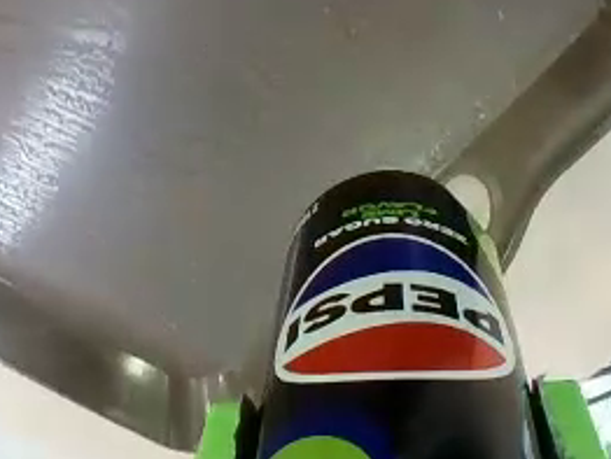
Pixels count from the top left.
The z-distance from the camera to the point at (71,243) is 32.8 cm.
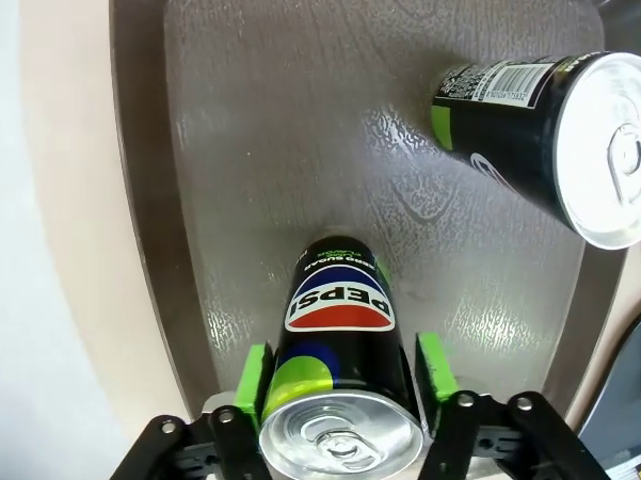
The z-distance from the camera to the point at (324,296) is 14.5 cm.
